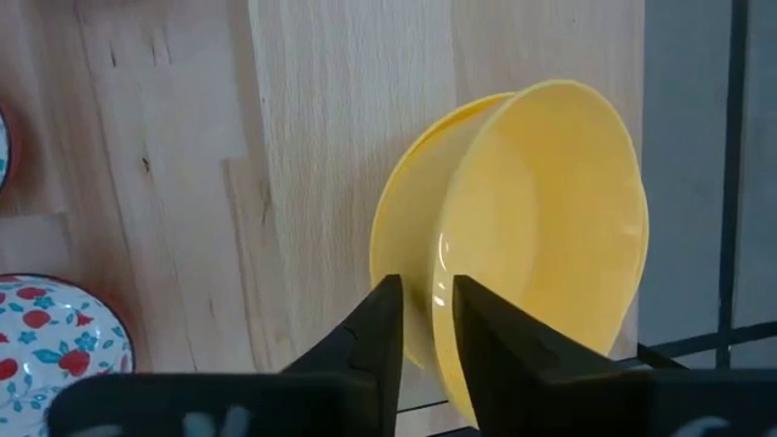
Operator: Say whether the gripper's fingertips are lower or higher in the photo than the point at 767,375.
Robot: The gripper's fingertips are higher in the photo.
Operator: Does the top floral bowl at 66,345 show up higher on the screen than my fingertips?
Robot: No.
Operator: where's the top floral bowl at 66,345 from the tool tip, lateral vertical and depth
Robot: 25.0 centimeters left, 13.1 centimeters down and 14.0 centimeters forward, gripper frame.
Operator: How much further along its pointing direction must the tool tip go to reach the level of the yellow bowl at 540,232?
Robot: 7.0 centimeters or so.
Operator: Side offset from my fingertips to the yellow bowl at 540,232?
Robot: Best guess: 5.8 centimeters right.
